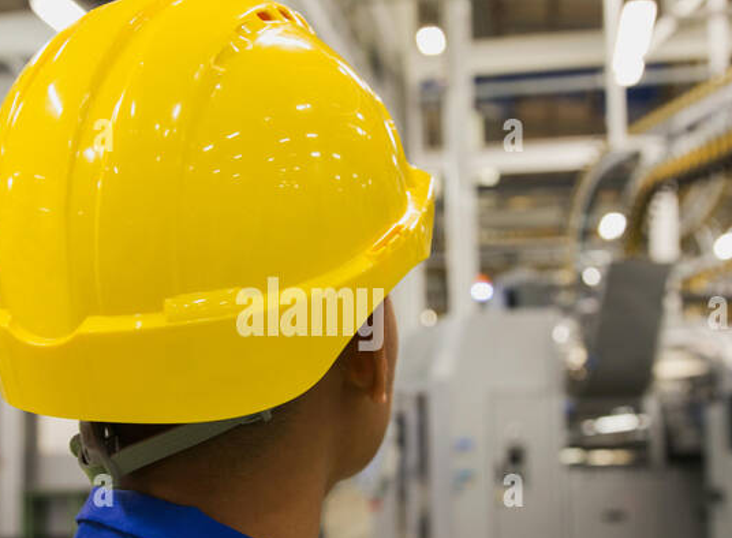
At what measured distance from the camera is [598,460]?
651cm

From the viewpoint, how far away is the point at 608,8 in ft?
22.9

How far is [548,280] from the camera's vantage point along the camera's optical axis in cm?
691

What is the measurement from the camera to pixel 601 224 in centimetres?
988

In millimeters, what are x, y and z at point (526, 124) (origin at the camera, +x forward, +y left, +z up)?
(14943, -2432, 2154)

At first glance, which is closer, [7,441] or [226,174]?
[226,174]

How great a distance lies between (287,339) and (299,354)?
0.02 metres

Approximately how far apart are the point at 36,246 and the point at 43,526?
11.7 meters

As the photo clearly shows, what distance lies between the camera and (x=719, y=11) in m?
6.51

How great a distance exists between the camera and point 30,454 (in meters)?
11.2

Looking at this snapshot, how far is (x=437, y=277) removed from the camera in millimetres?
20859

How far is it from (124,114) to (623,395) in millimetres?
5539

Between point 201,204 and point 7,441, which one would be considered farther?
point 7,441

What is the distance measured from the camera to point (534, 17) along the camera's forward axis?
39.5 ft

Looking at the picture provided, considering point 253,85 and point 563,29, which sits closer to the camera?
point 253,85

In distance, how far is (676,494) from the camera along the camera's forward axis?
6.41m

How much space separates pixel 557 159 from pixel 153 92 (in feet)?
31.6

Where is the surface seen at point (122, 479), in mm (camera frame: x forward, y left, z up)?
(779, 210, -182)

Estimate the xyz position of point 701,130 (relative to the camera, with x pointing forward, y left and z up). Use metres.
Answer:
(6.67, -2.26, 0.91)

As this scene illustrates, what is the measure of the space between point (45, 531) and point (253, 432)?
460 inches

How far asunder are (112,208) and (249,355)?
6.2 inches
